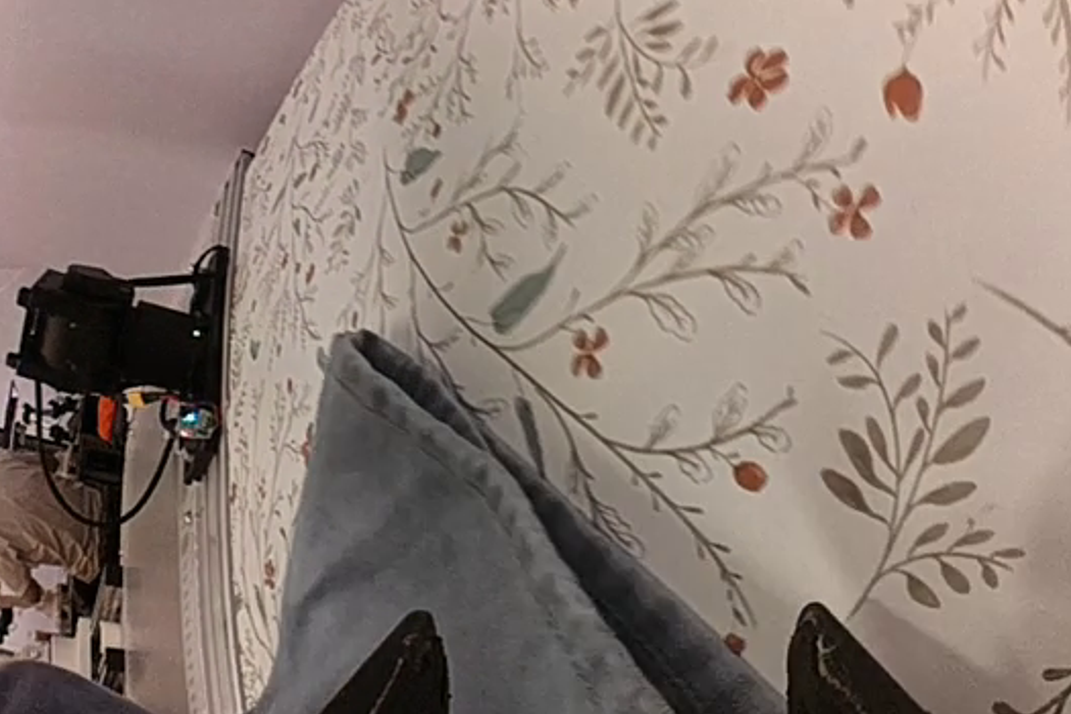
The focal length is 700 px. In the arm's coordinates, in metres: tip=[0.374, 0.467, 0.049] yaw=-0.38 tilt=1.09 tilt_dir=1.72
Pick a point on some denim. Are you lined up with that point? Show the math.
Denim: pixel (586, 672)
Where the gripper would land if lowered vertically: (761, 621)
Offset right in the picture ≈ -0.041 m
Offset up in the picture ≈ -0.011 m
Picture right, in the arm's axes = (cos(yaw), sin(yaw)) = (cos(-0.38), sin(-0.38)) = (0.929, -0.371)
Picture up, in the arm's axes = (-sin(yaw), cos(yaw)) = (0.371, 0.929)
Move = offset right * picture right + offset up * picture up = -0.041 * (0.929, -0.371) + (-0.011) * (0.371, 0.929) = (-0.042, 0.005) m
New position = tip + move = (0.374, 0.467) + (-0.042, 0.005) = (0.332, 0.472) m
Length of the move = sqrt((-0.042)^2 + 0.005^2) = 0.042 m
Lined up (within 0.02 m)? 0.042 >= 0.02, so no
